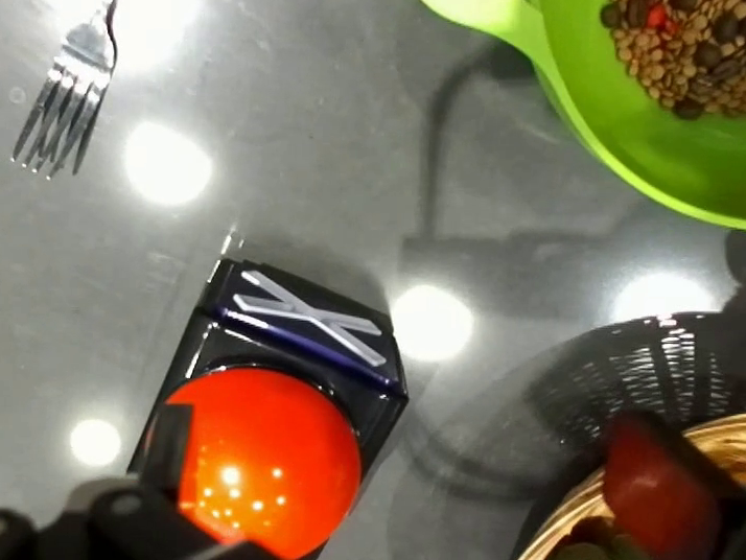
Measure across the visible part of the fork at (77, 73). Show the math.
Actual size ≈ 2.7 cm
Edges: (53, 62), (108, 88)
Size in the image = √((108 - 53)² + (88 - 62)²) = 61 px
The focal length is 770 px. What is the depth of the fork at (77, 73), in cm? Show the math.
Depth = focal length · actual size / size in the image = 770 · 2.7 / 61 = 34.1 cm
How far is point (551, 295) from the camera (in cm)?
36.4
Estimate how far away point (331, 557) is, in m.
0.437
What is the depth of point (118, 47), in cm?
33.9
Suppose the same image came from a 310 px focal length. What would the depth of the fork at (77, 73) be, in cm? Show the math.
Depth = focal length · actual size / size in the image = 310 · 2.7 / 61 = 13.7 cm
